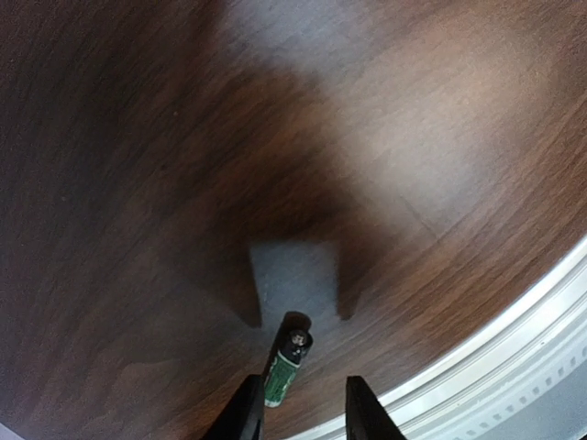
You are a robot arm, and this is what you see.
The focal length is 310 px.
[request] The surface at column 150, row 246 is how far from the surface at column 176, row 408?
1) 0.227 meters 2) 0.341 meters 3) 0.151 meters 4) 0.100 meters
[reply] 4)
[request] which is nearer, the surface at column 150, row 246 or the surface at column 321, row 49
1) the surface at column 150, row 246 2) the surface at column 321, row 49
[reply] 2)
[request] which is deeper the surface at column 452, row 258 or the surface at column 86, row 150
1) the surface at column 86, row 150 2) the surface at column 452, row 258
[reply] 2)
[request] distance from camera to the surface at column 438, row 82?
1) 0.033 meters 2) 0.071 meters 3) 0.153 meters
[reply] 2)
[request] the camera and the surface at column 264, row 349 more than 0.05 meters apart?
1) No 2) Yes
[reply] 2)
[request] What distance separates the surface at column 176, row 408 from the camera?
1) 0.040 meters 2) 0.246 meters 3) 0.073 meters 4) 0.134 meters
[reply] 4)
